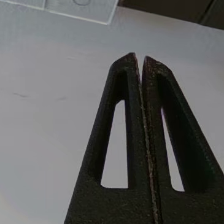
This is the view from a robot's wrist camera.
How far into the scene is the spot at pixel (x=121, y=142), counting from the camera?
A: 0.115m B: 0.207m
B
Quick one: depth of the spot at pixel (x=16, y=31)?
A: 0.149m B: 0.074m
A
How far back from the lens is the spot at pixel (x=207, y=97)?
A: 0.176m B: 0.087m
A
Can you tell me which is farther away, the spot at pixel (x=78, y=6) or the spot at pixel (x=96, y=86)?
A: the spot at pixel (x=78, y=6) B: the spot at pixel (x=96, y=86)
B
